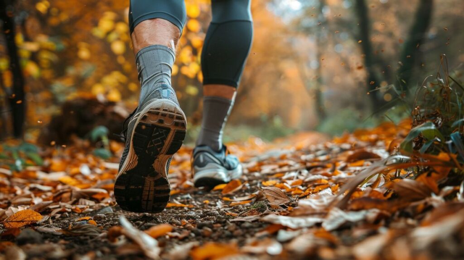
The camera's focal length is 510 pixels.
1. Between the curled dry leaf at x=292, y=220 and the gray athletic sock at x=154, y=67, which is at greater depth?
The gray athletic sock
2. What's the spatial distance between the orange leaf at x=158, y=230 and the rubber outsole at x=150, y=160?
About 24 cm
3. Tell me which of the green plant at x=103, y=139 and the orange leaf at x=158, y=230 is more distant from the lens.
The green plant
4. Checking: how far is the rubber outsole at x=150, y=160 from my camera right now?
About 115 cm
